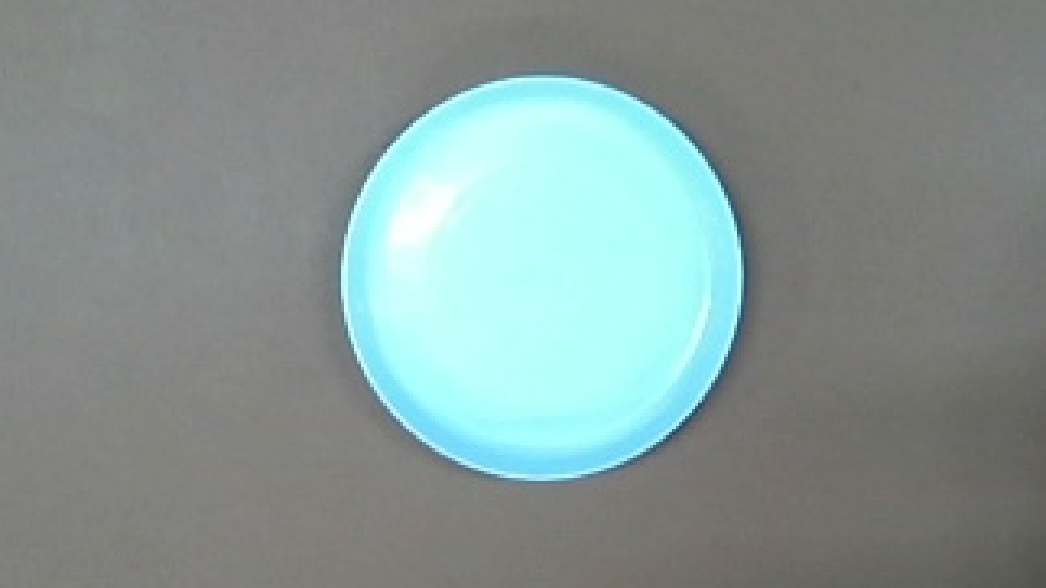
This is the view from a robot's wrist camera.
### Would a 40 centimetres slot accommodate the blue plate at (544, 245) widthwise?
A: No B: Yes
B

